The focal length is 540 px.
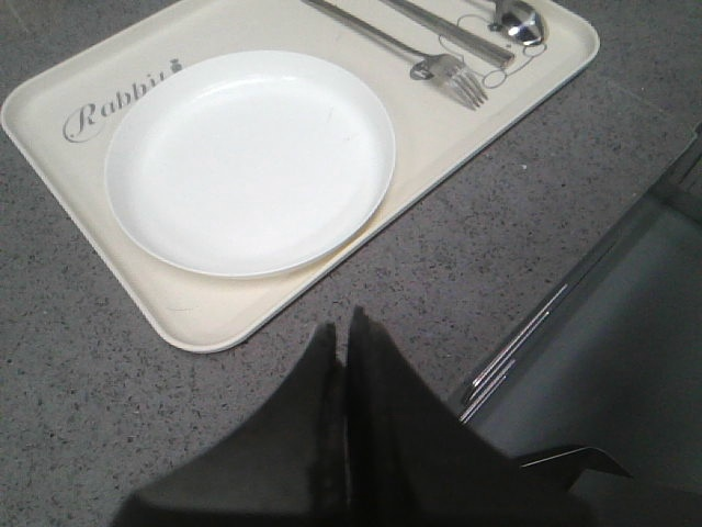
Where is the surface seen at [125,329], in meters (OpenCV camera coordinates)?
(-0.128, 0.051, 0.306)

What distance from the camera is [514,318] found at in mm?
301

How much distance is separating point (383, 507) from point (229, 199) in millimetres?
298

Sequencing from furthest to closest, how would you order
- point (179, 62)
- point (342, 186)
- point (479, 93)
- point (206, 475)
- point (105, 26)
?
1. point (105, 26)
2. point (179, 62)
3. point (479, 93)
4. point (342, 186)
5. point (206, 475)

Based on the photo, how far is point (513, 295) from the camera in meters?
0.309

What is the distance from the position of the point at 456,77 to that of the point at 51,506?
1.190ft

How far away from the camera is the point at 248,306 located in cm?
30.7

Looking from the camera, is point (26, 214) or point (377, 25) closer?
point (26, 214)

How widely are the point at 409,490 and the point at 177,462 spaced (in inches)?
9.40

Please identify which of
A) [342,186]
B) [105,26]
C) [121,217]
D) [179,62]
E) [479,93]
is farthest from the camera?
[105,26]

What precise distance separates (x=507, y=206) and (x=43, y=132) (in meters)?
0.327

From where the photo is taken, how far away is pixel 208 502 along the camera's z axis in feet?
0.183

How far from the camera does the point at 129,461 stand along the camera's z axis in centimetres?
26.8

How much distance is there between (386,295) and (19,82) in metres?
0.336

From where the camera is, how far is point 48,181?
13.72 inches

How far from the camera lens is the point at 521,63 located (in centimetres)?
40.7

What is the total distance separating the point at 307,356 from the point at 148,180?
0.288 metres

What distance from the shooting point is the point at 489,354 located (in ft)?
0.960

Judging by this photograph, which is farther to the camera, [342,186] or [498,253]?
[342,186]

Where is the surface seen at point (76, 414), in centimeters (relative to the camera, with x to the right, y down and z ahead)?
(-14.3, 9.1, 28.2)

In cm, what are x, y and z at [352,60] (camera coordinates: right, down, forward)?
(0.1, -13.8, 41.8)

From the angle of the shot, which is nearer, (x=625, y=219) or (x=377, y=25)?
(x=625, y=219)

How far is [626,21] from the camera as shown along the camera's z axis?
1.411ft
